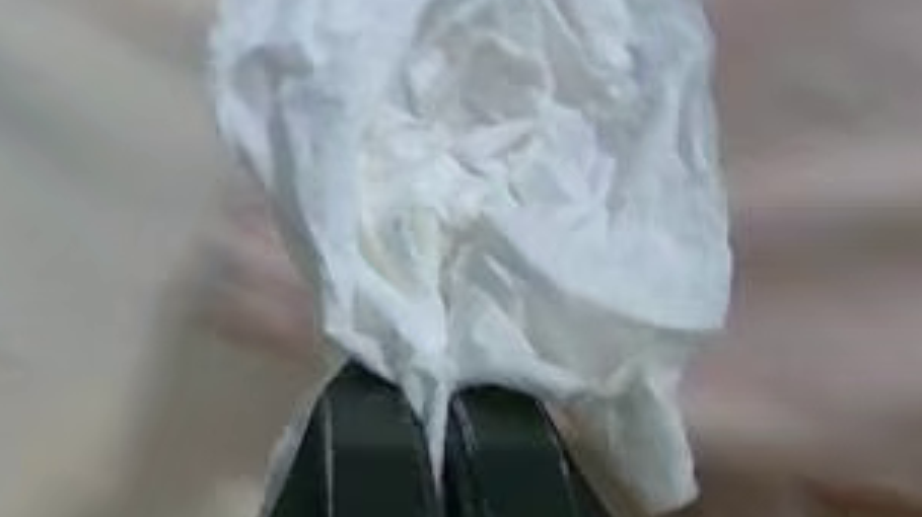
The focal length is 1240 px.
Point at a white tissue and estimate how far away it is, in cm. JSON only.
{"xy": [467, 50], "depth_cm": 11.6}
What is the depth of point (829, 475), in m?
0.192
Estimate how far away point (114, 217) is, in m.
0.307
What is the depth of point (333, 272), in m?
0.103
